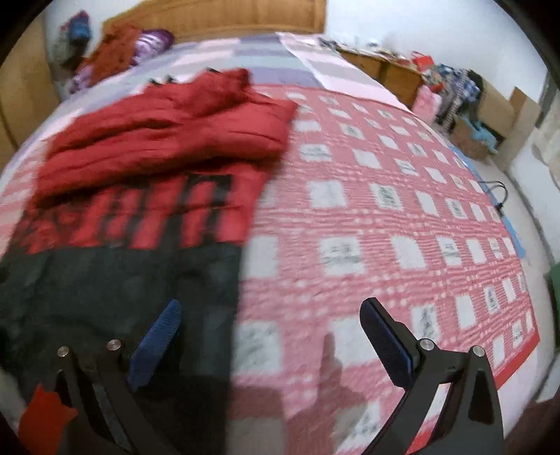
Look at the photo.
Between the surface at 135,81 and the surface at 368,193, how far is it (centimeters)? No need to be exact. Say it as you would aloud.
one hundred three centimetres

From this vantage point, how far off is the surface at 396,89 (centimeters)? No need to be exact. Say it as you would aloud.
one hundred forty centimetres

Estimate the true distance between the surface at 156,141 and the surface at 126,80. Report lengths in centimeters. No need to be exact. Say it as you would aloud.
ninety-six centimetres

